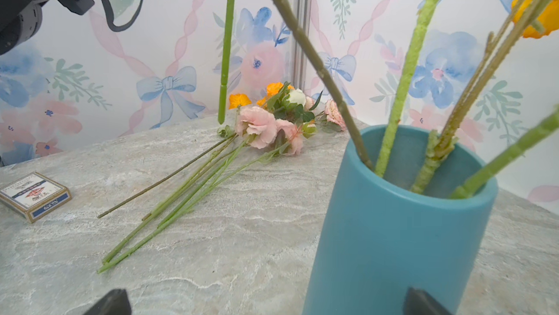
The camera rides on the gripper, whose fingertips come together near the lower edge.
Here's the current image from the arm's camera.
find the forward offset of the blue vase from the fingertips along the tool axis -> approximately 3.8 cm
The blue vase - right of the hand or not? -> yes
